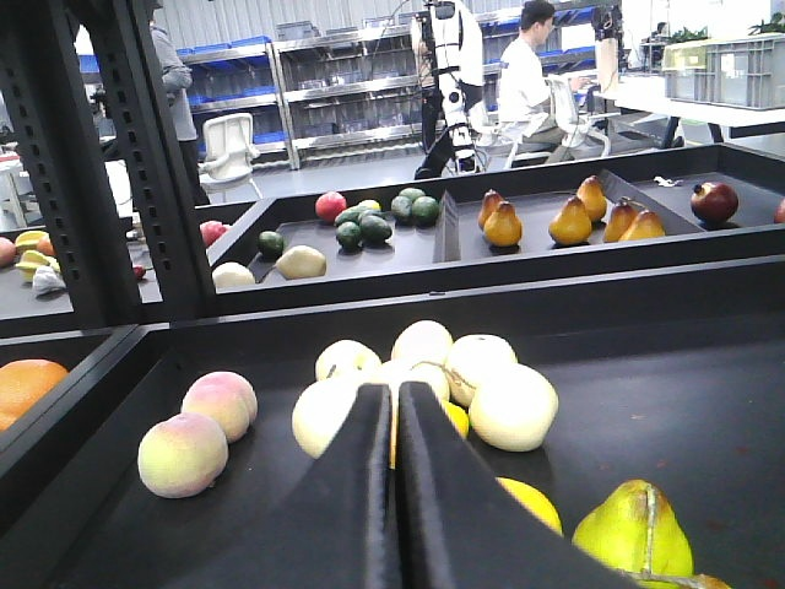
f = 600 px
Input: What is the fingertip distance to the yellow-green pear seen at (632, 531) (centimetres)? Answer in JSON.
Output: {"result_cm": 33.1}
